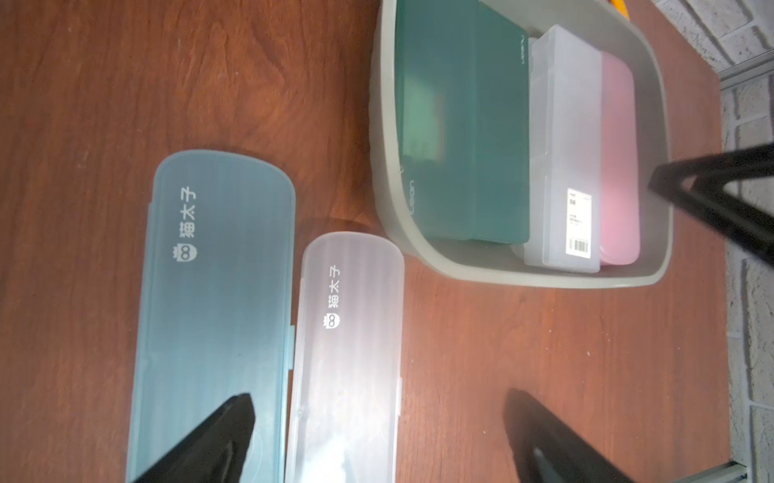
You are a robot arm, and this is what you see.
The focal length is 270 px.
Q1. What forward advance puts the fingertips level with the translucent blue pencil case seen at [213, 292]? [cm] Tell me briefly.
A1. Roughly 6.4 centimetres.

Q2. Should the TCP slide left or right to align with the translucent blue pencil case? Tell me briefly.
A2. Left, judging by the image.

